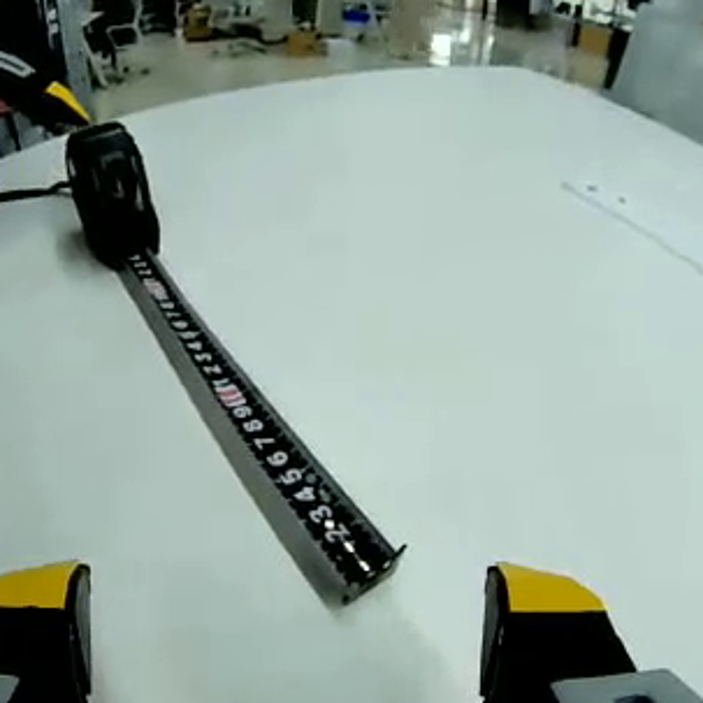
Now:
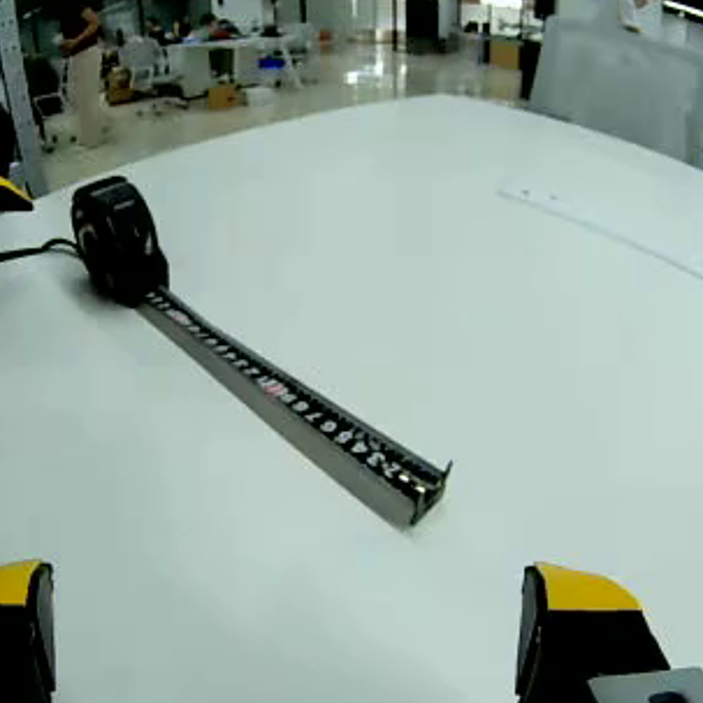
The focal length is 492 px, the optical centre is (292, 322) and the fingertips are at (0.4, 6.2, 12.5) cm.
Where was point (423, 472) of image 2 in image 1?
[373, 544]
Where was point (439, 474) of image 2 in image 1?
[390, 552]
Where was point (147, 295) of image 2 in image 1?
[131, 258]
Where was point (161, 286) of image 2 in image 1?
[148, 248]
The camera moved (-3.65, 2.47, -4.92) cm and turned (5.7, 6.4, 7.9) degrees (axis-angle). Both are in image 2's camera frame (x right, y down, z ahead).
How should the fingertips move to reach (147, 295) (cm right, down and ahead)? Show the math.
Match in image 1: (131, 258)
Lens distortion: small
With the camera's turn undone = (131, 258) rotated by (-5.7, -6.4, -7.9) degrees = (65, 333)
Parallax in x = 65 - 147 = -82 px
Pixels from centre = 65 - 292 = -227 px
Depth = (focal length * move right - pixels from centre * move ahead) / parallax = (492 * (-3.65) - (-227) * (-4.92)) / (-82) = (-1795.8 - 1116.84) / (-82) = -2912.64 / (-82) = 35.5 cm
Right of the camera ~ -10.8 cm
Down from the camera ~ -2.0 cm
Offset = (right, down, depth) - fingertips = (-10.8, -2.0, 35.5) - (0.4, 6.2, 12.5) = (-11.2, -8.2, 23.0) cm
Between the fingers? no
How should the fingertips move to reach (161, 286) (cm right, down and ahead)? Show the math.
Match in image 1: (148, 248)
Lens distortion: small
With the camera's turn undone = (148, 248) rotated by (-5.7, -6.4, -7.9) degrees = (82, 320)
Parallax in x = 82 - 161 = -79 px
Pixels from centre = 82 - 292 = -210 px
Depth = (focal length * move right - pixels from centre * move ahead) / parallax = (492 * (-3.65) - (-210) * (-4.92)) / (-79) = (-1795.8 - 1033.2) / (-79) = -2829 / (-79) = 35.8 cm
Right of the camera ~ -9.8 cm
Down from the camera ~ -2.7 cm
Offset = (right, down, depth) - fingertips = (-9.8, -2.7, 35.8) - (0.4, 6.2, 12.5) = (-10.2, -8.9, 23.3) cm
Between the fingers? no
